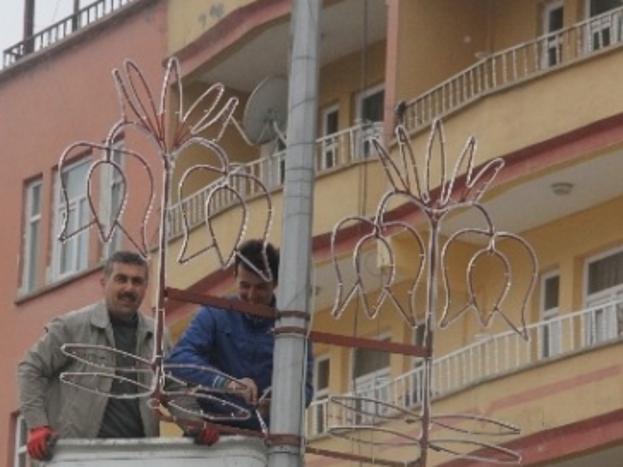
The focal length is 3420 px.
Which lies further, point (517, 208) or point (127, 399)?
point (517, 208)

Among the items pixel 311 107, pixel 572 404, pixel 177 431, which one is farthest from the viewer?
pixel 177 431

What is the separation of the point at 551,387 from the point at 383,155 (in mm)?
15612

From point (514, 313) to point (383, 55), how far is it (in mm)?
4462

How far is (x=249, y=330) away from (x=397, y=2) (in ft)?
61.6

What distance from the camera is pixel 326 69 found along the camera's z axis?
38.9 meters

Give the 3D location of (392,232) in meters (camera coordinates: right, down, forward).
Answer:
(0.81, -0.01, 34.55)

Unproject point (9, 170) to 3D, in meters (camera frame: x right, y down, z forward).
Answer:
(-3.76, -0.78, 42.59)

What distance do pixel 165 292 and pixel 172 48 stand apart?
24.1 metres

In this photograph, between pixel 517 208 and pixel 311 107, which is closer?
pixel 311 107

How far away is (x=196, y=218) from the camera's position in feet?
126

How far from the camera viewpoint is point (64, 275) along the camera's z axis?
136 ft

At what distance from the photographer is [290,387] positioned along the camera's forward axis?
15.4 meters

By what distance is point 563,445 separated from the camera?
3189 centimetres

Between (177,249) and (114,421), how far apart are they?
20.2m

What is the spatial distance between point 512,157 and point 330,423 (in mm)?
5076

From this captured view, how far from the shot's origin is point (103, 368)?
16.1m

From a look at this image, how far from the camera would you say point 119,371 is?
55.9 feet

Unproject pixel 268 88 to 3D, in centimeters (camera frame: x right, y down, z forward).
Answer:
(-46, -154, 3635)

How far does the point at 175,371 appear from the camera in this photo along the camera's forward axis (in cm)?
1624

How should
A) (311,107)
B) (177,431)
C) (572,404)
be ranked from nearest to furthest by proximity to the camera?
1. (311,107)
2. (572,404)
3. (177,431)

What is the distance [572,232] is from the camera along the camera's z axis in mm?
34339

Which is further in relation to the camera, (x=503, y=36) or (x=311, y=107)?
(x=503, y=36)
